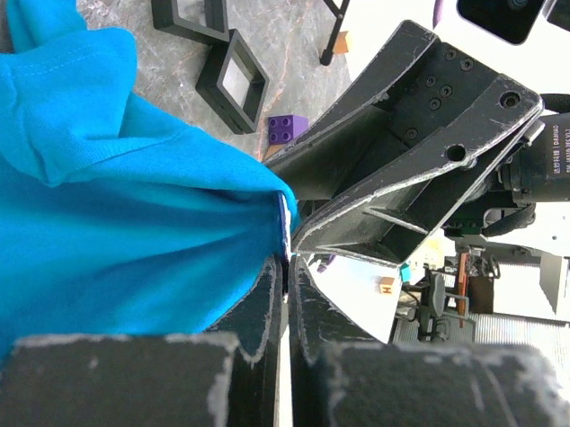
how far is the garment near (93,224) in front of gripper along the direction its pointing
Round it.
Something like 3cm.
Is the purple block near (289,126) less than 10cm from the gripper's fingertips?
Nope.
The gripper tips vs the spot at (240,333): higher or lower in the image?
In the image, the gripper tips appear higher than the spot at (240,333).
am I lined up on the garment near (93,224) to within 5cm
Nope.
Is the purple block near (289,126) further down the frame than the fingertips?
Nope.
